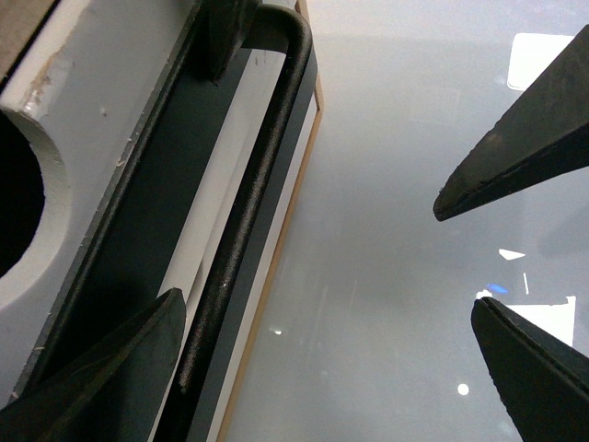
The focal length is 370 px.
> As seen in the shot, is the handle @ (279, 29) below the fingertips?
No.
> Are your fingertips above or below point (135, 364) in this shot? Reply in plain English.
The fingertips appear above point (135, 364) in the shot.
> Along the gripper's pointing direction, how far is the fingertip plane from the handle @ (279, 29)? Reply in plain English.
Looking down the gripper's axis, the fingertips are behind the handle @ (279, 29) by 5.7 centimetres.
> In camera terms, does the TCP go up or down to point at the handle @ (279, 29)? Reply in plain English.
In the wrist camera frame, the gripper points at the handle @ (279, 29) by going up.
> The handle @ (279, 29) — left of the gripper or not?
Yes.
